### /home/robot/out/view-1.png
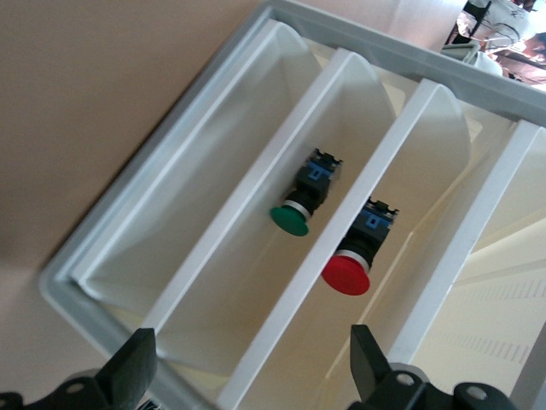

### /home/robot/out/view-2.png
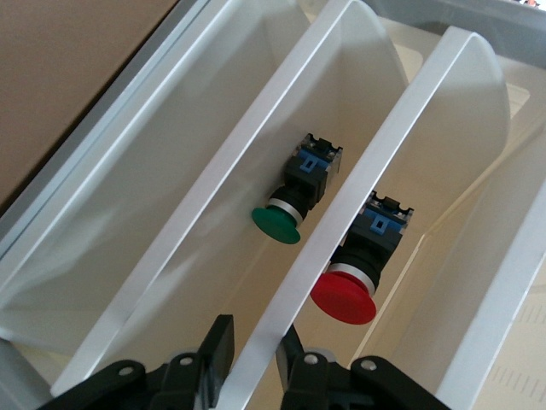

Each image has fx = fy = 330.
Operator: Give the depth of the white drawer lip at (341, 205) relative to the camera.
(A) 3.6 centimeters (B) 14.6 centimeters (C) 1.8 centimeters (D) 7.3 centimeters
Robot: (B) 14.6 centimeters
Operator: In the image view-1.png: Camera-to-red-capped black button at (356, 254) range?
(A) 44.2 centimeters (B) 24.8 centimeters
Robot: (B) 24.8 centimeters
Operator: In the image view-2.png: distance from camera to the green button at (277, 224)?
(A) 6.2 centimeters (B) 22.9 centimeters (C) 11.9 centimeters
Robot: (B) 22.9 centimeters
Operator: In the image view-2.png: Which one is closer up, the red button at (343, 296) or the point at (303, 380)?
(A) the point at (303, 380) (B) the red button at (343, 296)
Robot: (A) the point at (303, 380)
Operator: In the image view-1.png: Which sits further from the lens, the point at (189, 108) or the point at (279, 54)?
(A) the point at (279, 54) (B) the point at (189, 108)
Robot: (A) the point at (279, 54)
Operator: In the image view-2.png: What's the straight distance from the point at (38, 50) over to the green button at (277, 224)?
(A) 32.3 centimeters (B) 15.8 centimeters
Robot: (B) 15.8 centimeters
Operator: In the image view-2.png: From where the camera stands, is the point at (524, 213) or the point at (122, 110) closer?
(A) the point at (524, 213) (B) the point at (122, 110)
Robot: (A) the point at (524, 213)
